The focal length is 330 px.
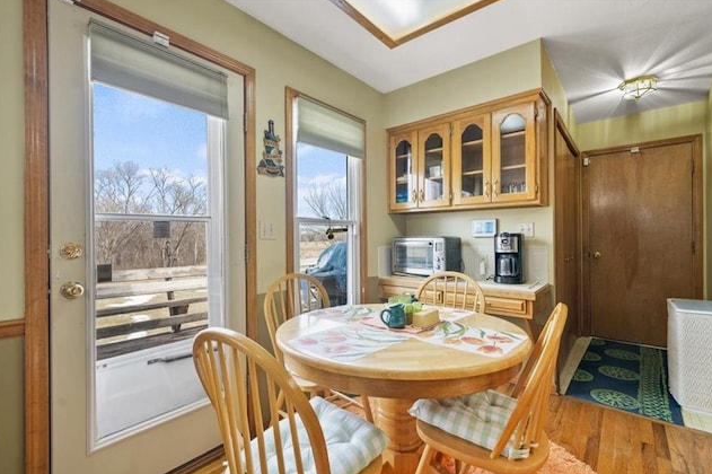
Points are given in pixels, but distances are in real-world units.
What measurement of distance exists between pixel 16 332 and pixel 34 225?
401 millimetres

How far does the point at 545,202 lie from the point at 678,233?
6.91 ft

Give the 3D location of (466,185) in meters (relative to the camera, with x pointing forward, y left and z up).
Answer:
(2.66, -0.90, 0.42)

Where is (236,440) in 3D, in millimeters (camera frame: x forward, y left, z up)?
(866, 317, -540)

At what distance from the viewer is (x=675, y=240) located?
333 centimetres

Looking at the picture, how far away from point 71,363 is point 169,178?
3.00ft

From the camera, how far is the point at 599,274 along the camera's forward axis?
3.74 metres

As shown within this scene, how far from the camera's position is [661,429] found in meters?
1.94

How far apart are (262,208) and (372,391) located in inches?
53.8

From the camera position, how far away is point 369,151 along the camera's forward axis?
292cm

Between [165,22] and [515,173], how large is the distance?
2.36 meters

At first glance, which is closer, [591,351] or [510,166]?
[510,166]

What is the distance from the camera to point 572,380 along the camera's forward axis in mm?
2585

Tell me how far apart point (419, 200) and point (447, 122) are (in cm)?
69

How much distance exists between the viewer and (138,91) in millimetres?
1515

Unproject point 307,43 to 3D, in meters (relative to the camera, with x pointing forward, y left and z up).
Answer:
(2.29, 0.34, 1.36)

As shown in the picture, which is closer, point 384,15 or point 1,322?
point 1,322

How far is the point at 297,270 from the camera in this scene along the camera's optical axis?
228cm

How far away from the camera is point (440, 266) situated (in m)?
2.66

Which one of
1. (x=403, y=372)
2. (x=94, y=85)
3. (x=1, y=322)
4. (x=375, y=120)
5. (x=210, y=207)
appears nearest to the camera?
(x=403, y=372)

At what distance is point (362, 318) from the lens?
64.1 inches

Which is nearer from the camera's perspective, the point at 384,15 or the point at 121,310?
the point at 121,310

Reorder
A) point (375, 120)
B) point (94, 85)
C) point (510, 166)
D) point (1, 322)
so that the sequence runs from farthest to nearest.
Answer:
1. point (375, 120)
2. point (510, 166)
3. point (94, 85)
4. point (1, 322)
